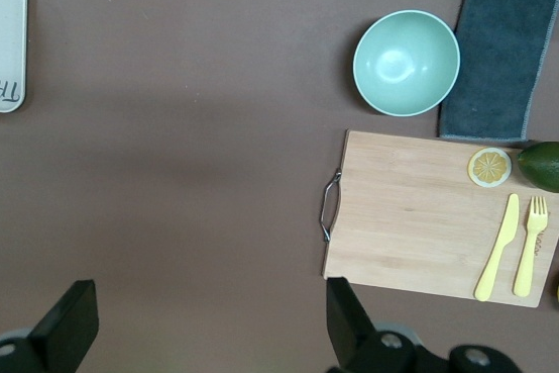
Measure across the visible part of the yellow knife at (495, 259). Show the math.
True size ≈ 16.7 cm
Edge pixels: (480, 301), (518, 198)
Apparent size = sqrt((518 - 480)^2 + (301 - 198)^2) = 110 px
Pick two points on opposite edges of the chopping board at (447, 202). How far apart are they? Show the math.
True size ≈ 23.4 cm
Edge pixels: (435, 293), (455, 143)
Apparent size = sqrt((455 - 435)^2 + (293 - 143)^2) = 151 px
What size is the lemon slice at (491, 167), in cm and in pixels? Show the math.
True size ≈ 6.0 cm
Edge pixels: (467, 167), (511, 167)
Apparent size = 511 - 467 = 44 px
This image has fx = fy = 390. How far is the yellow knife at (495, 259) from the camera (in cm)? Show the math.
Distance from the camera = focal length * true size / apparent size = 390 * 16.7 / 110 = 59.2 cm
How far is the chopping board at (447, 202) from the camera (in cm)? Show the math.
Distance from the camera = focal length * true size / apparent size = 390 * 23.4 / 151 = 60.4 cm
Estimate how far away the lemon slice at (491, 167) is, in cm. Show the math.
Distance from the camera = focal length * true size / apparent size = 390 * 6.0 / 44 = 53.2 cm
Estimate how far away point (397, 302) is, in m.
0.609
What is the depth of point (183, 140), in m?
0.587
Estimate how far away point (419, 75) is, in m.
0.530
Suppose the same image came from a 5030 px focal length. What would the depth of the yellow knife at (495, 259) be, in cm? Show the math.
Distance from the camera = focal length * true size / apparent size = 5030 * 16.7 / 110 = 763.6 cm
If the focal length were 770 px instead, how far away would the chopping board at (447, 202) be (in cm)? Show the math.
Distance from the camera = focal length * true size / apparent size = 770 * 23.4 / 151 = 119.3 cm
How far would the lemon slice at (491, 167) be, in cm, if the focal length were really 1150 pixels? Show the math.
Distance from the camera = focal length * true size / apparent size = 1150 * 6.0 / 44 = 156.8 cm
